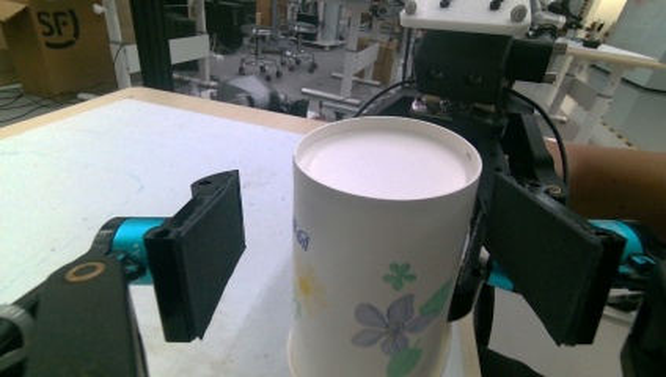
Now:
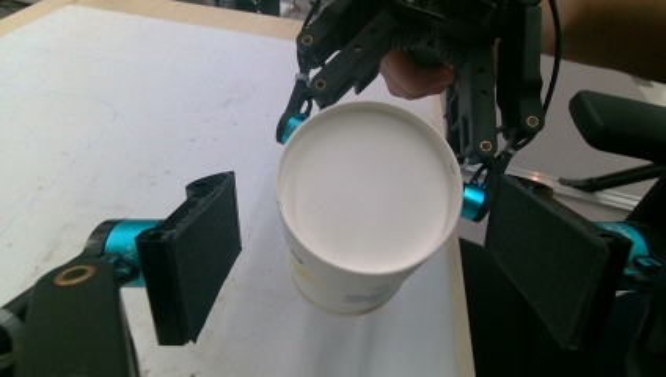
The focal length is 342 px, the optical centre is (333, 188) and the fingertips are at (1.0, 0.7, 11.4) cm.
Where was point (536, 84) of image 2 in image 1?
[548, 160]
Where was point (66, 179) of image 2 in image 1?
[79, 243]
